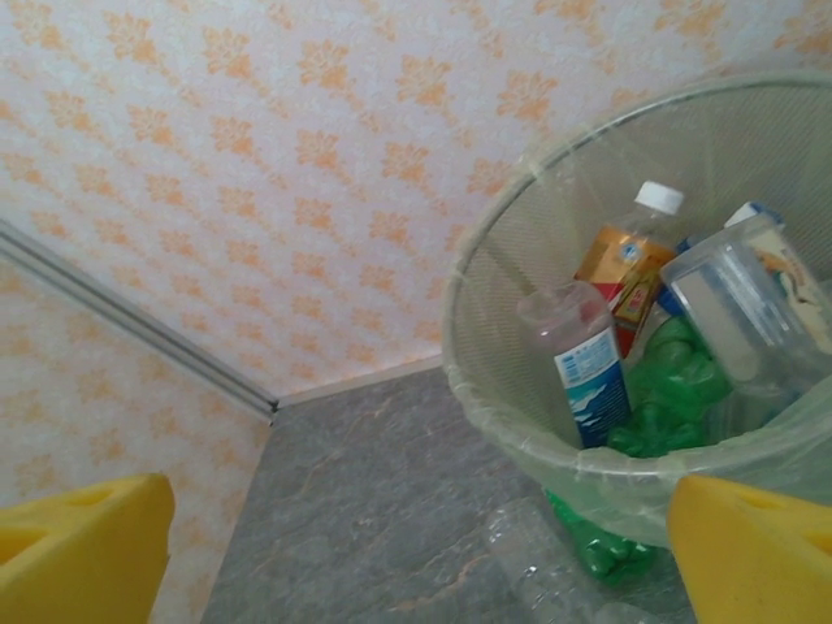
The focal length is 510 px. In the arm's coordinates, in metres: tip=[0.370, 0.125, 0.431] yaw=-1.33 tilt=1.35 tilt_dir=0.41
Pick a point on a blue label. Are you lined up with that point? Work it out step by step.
Blue label: pixel (585, 371)
Going straight down, the gripper lands: below the image
Gap right in the image ≈ -0.010 m
Gap up in the image ≈ 0.165 m
Image right, in the arm's axes = (cos(yaw), sin(yaw)) = (cos(-1.33), sin(-1.33)) = (0.238, -0.971)
Image up, in the arm's axes = (-sin(yaw), cos(yaw)) = (0.971, 0.238)
Move = gap right × image right + gap up × image up = -0.010 × (0.238, -0.971) + 0.165 × (0.971, 0.238) = (0.158, 0.049) m
Goal = tip + move = (0.370, 0.125) + (0.158, 0.049) = (0.528, 0.174) m
Length of the move = √(0.158² + 0.049²) = 0.165 m
Lined up (within 0.02 m)? 0.165 ≥ 0.02, so no
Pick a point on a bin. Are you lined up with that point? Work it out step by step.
Bin: pixel (484, 391)
Going straight down, the gripper lands: below the image
Gap right in the image ≈ -0.057 m
Gap up in the image ≈ 0.141 m
Image right, in the arm's axes = (cos(yaw), sin(yaw)) = (cos(-1.33), sin(-1.33)) = (0.238, -0.971)
Image up, in the arm's axes = (-sin(yaw), cos(yaw)) = (0.971, 0.238)
Move = gap right × image right + gap up × image up = -0.057 × (0.238, -0.971) + 0.141 × (0.971, 0.238) = (0.123, 0.089) m
Goal = tip + move = (0.370, 0.125) + (0.123, 0.089) = (0.493, 0.214) m
Length of the move = √(0.123² + 0.089²) = 0.152 m
Lined up (within 0.02 m)? 0.152 ≥ 0.02, so no
